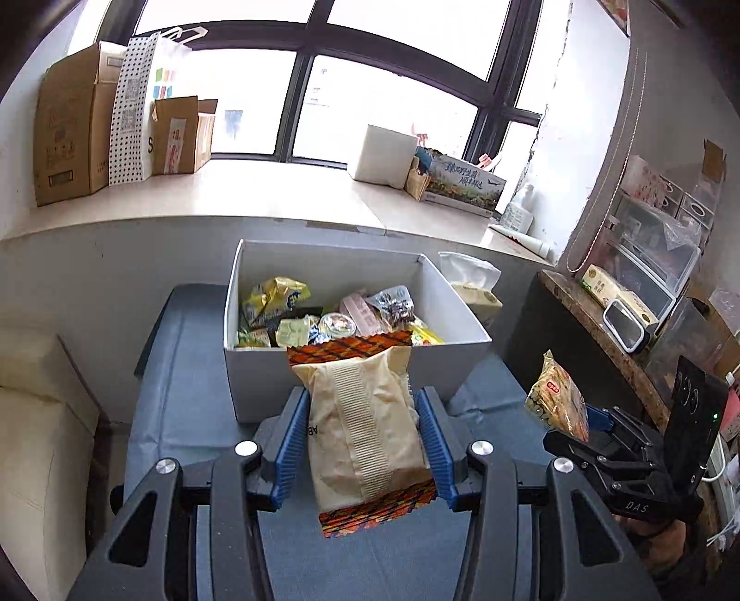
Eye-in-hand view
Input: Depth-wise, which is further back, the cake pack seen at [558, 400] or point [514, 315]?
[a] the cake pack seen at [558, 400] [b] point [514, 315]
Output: [b]
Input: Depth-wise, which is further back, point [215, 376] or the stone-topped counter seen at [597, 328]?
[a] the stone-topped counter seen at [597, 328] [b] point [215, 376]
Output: [a]
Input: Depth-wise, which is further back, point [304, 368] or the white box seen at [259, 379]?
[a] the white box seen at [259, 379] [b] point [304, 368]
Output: [a]
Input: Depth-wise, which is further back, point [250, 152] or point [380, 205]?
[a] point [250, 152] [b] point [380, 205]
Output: [a]
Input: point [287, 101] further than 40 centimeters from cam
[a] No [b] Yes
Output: [b]
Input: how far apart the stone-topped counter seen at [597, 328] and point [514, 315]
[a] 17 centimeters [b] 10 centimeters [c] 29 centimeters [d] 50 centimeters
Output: [c]
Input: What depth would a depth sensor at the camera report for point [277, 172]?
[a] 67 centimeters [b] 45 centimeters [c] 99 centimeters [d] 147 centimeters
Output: [a]
